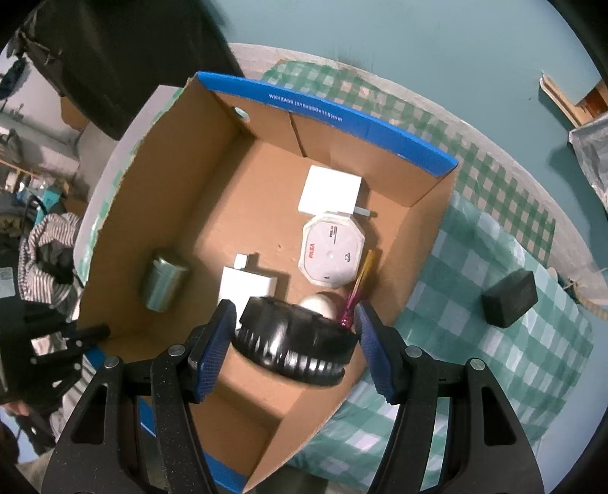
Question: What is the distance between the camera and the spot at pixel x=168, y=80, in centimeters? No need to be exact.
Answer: 58 cm

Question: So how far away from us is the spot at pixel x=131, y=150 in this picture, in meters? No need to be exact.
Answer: 0.30 m

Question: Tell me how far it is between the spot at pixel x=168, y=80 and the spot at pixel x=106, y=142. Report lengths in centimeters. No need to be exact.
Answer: 65 cm

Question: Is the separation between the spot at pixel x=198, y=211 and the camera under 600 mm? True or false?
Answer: True

